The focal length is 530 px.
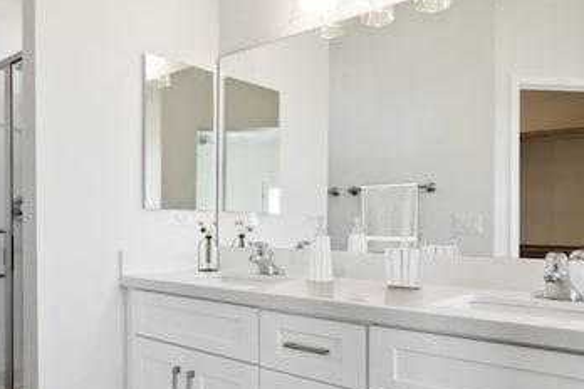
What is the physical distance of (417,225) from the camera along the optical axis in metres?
2.00

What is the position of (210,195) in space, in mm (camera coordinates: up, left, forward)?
(-6, 408, 2579)

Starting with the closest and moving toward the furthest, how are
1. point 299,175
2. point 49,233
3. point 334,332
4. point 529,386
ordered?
point 529,386 < point 334,332 < point 49,233 < point 299,175

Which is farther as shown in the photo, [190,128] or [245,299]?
[190,128]

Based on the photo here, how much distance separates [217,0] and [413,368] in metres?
2.04

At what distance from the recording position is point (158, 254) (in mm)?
2252

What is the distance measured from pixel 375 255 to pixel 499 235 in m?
0.45

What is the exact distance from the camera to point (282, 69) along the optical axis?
2.44 m

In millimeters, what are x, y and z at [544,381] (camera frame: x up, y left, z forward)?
(-394, -519, 1158)

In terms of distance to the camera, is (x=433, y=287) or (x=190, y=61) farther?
(x=190, y=61)

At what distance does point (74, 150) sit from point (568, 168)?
1688 mm

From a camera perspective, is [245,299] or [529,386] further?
[245,299]

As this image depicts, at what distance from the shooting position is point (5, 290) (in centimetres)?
236

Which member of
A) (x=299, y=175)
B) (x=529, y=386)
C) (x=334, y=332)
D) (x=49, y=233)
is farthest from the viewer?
(x=299, y=175)

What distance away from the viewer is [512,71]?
1.88 meters

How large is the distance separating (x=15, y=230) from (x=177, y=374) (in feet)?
3.55

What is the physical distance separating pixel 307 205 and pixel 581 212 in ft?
3.30

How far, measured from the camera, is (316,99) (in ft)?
7.69

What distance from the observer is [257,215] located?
2.52 m

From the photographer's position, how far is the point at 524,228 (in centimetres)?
180

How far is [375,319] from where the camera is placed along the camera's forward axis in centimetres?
138

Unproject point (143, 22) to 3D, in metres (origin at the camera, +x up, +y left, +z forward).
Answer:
(0.74, 0.65, 2.27)

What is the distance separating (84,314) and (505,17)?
1.81 meters
